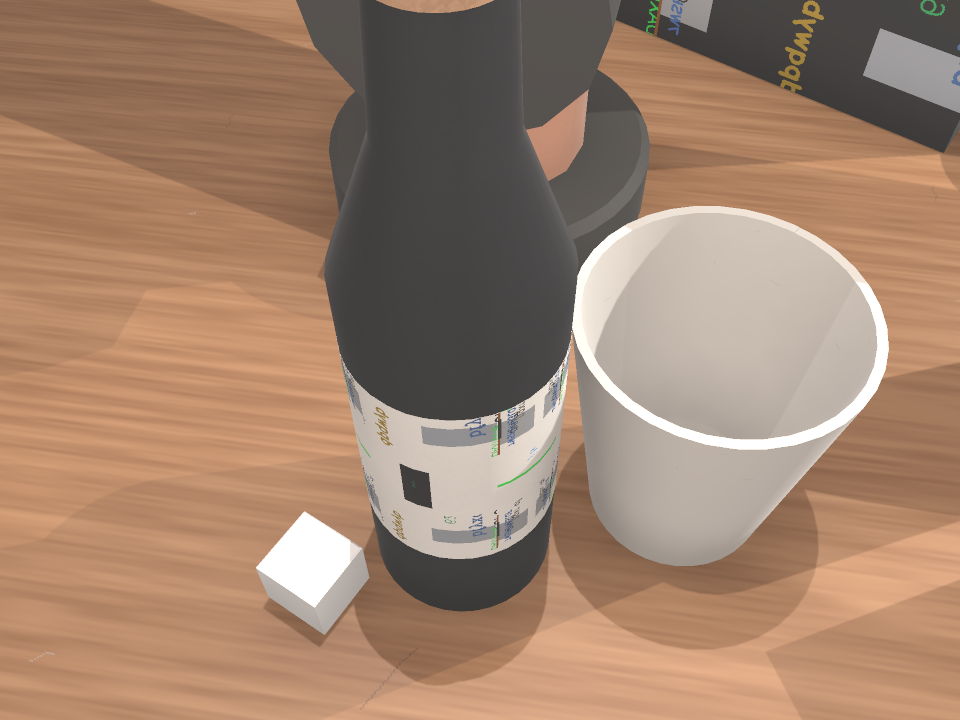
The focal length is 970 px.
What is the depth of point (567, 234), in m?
0.223
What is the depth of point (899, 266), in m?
0.413
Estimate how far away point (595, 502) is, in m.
0.336
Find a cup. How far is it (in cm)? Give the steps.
Location: (715, 365)
Endpoints: (589, 486), (812, 234)
Size in the image = sqrt((812 - 589)^2 + (486 - 234)^2) = 337 px
True size: about 10.7 cm
Depth = focal length * true size / size in the image = 970 * 10.7 / 337 = 30.8 cm
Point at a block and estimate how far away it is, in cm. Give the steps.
Location: (314, 572)
Endpoints: (277, 544), (351, 599)
Size in the image = sqrt((351 - 277)^2 + (599 - 544)^2) = 92 px
True size: about 3.1 cm
Depth = focal length * true size / size in the image = 970 * 3.1 / 92 = 32.7 cm
